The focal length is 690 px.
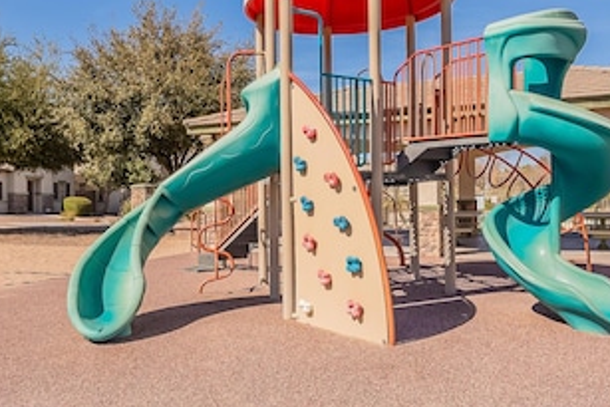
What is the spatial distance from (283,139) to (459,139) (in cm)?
203

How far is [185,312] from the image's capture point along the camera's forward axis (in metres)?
8.56

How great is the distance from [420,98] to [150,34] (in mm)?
19032

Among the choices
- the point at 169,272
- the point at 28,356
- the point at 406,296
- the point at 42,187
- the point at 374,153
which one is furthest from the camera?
the point at 42,187

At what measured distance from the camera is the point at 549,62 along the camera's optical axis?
7.46 metres

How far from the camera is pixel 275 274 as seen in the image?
9265mm

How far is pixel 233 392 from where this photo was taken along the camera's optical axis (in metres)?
5.64

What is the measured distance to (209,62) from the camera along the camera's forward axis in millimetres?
25757

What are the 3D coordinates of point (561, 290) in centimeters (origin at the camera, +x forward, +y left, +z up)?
(746, -265, -91)

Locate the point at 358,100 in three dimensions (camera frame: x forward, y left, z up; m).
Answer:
(8.49, -0.64, 1.26)

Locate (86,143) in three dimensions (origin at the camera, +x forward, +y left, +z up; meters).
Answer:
(22.67, 7.33, 2.00)

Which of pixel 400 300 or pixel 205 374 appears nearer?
pixel 205 374

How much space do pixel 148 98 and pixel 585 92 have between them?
13.7 metres

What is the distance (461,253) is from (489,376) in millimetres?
10437

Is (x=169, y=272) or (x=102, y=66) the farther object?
(x=102, y=66)

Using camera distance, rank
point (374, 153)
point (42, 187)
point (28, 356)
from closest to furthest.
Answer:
point (28, 356), point (374, 153), point (42, 187)

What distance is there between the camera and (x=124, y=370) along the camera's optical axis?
6213 millimetres

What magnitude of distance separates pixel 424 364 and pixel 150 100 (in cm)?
1811

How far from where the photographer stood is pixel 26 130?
73.1ft

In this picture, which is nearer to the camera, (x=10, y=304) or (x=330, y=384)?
(x=330, y=384)

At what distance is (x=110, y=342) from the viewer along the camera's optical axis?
711 cm

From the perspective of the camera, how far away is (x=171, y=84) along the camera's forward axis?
2275 cm

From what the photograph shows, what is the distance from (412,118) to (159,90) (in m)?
15.6
